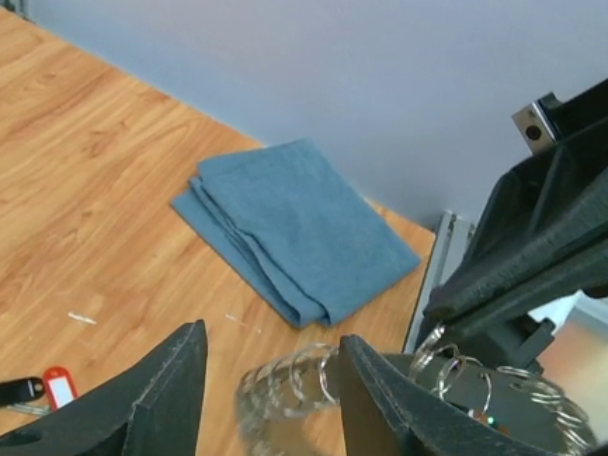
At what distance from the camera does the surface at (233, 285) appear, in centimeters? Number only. 58.0
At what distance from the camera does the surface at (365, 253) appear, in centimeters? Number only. 66.1
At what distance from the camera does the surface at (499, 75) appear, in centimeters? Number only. 68.4
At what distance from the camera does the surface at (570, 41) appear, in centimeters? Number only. 63.9
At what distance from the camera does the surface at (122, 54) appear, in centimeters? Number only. 83.8
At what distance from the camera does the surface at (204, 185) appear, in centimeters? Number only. 63.8
